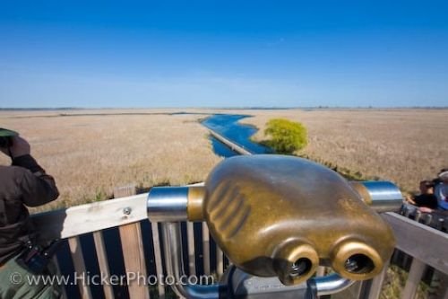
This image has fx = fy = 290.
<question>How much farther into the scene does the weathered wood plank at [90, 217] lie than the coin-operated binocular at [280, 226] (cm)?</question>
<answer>around 70.8 centimeters</answer>
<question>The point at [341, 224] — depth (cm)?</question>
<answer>around 54.4 centimeters</answer>
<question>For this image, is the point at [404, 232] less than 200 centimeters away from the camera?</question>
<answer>yes</answer>
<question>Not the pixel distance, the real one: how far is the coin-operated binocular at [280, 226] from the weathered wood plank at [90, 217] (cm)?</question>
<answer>around 100.1 centimeters</answer>
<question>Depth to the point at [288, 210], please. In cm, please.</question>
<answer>around 55.6 centimeters</answer>
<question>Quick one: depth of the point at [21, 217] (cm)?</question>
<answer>around 119.0 centimeters</answer>
